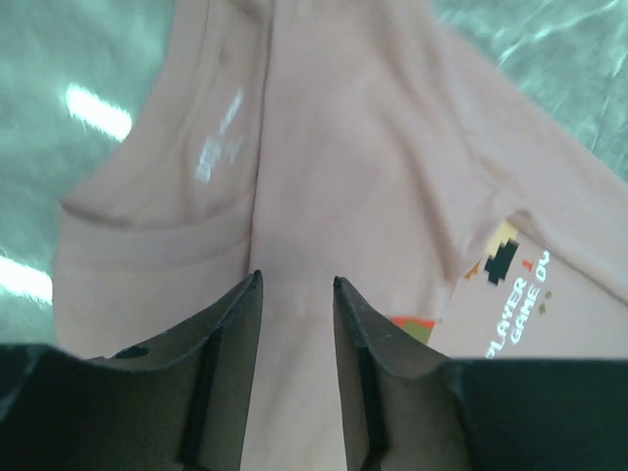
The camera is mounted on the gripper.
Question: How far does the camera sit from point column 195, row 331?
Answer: 3.5 in.

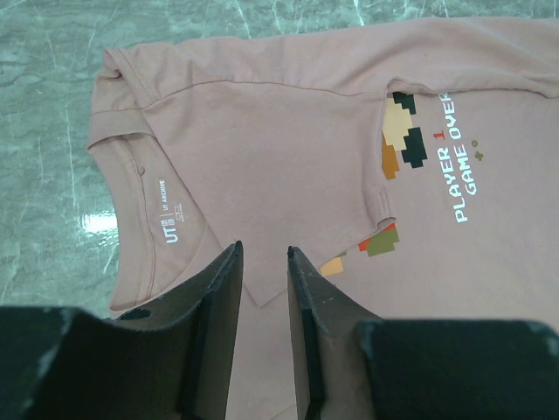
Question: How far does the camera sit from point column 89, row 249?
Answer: 10.9 in.

